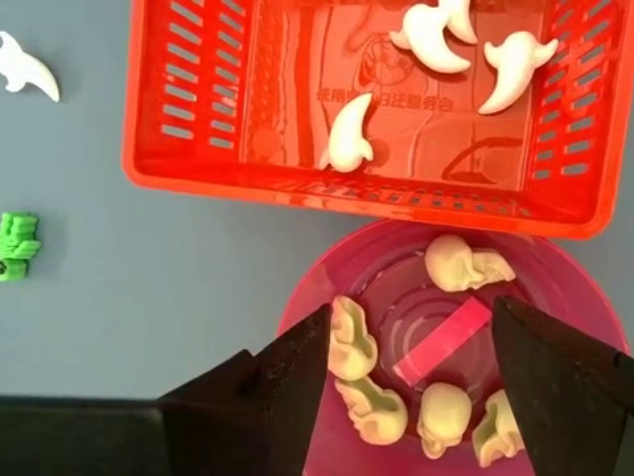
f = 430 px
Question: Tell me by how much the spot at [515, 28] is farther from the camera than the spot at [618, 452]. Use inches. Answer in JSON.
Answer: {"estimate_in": 4.2}

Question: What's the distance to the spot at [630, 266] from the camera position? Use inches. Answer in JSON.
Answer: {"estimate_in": 6.1}

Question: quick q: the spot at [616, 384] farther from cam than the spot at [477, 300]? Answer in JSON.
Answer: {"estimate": false}

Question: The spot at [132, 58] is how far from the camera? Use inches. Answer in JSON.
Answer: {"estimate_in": 5.7}

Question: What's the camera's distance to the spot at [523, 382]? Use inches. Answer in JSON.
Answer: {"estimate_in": 3.2}

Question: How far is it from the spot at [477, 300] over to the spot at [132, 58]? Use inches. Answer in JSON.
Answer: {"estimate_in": 6.0}

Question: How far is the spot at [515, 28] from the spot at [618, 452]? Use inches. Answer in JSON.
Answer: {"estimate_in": 6.2}

